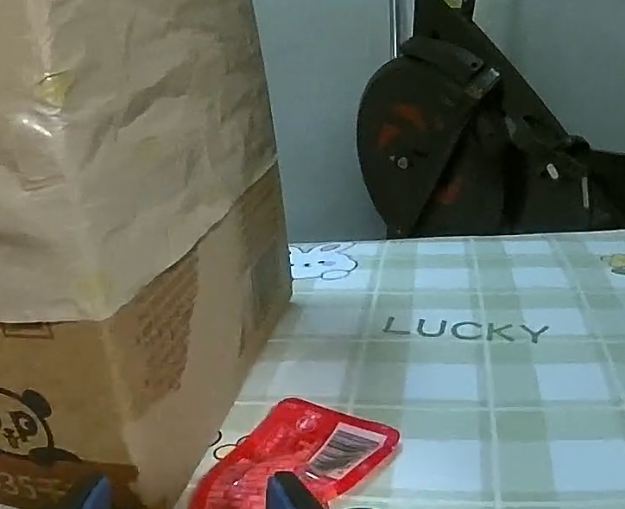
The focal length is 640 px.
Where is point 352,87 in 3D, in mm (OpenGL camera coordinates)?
(114, 433, -1641)

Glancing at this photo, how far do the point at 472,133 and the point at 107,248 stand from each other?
119.1 centimetres

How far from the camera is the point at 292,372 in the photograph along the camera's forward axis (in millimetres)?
318

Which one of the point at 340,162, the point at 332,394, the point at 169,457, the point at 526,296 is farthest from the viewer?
the point at 340,162

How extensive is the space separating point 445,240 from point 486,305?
0.373 ft

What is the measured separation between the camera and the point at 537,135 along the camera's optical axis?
3.196 feet

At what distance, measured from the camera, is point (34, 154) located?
0.162 m

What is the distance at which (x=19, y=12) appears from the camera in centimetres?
14.8

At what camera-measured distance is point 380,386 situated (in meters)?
0.300

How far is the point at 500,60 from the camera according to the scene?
3.888 ft

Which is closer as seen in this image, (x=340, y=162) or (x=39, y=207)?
(x=39, y=207)

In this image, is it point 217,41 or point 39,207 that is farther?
point 217,41

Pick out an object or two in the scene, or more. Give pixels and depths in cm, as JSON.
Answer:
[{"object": "white wall", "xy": [318, 15], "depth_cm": 154.7}, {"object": "black exercise bike", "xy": [516, 105], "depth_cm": 117.8}]

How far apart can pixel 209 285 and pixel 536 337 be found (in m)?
0.180

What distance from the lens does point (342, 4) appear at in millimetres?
1575

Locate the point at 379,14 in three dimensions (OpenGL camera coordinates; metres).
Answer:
(0.198, 0.640, -1.640)

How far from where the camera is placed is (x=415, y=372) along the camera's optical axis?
30.8cm

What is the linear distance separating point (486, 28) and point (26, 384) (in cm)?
152.5
